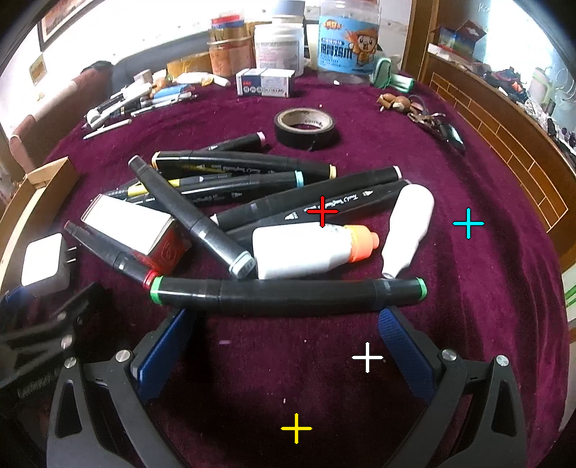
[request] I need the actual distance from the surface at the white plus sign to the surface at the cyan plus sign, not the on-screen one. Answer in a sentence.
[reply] The surface at the white plus sign and the surface at the cyan plus sign sit about 14.4 centimetres from each other.
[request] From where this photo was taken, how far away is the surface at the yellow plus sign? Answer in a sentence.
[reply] Along the camera's viewing axis, the surface at the yellow plus sign is 7.9 centimetres out.
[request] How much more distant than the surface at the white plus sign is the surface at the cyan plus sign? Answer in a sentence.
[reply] Behind the surface at the white plus sign, at a greater camera distance, sits the surface at the cyan plus sign, by 4.5 centimetres.
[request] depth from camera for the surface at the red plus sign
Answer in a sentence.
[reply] From the viewpoint of this photo, the surface at the red plus sign is 13.1 centimetres away.
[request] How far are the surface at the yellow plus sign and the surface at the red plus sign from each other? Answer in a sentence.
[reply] distance from the surface at the yellow plus sign to the surface at the red plus sign is roughly 12.2 centimetres
